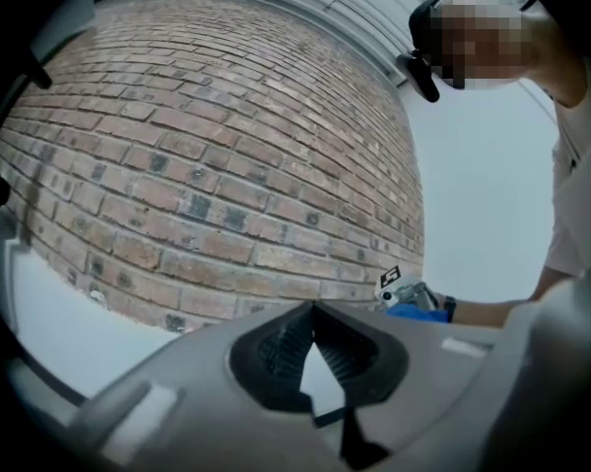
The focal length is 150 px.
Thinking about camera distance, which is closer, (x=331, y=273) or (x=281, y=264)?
(x=281, y=264)

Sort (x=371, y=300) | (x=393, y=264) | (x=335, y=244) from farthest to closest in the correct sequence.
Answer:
(x=393, y=264) > (x=371, y=300) > (x=335, y=244)

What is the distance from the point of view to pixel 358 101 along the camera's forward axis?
1.674ft

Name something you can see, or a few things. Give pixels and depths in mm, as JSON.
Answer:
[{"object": "brick wall", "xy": [203, 158], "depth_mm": 258}]

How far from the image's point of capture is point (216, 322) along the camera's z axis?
0.820ft

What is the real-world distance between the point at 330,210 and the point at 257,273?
245mm

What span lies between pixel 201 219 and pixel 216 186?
0.070 metres

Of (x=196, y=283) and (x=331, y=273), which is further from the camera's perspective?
(x=331, y=273)

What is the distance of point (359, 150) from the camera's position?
46.2 centimetres

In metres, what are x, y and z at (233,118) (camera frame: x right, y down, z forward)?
(-0.154, -0.282, 0.284)

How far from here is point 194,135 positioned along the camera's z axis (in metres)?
0.248

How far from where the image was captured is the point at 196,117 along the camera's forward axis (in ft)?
0.808

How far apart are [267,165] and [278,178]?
3.9 cm

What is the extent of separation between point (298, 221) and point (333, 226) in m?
0.105

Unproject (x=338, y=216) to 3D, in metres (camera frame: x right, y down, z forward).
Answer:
(0.120, -0.056, 0.394)

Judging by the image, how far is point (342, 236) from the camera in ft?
1.293

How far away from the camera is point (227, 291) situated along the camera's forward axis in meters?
0.266

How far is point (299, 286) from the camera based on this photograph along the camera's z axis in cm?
33.1
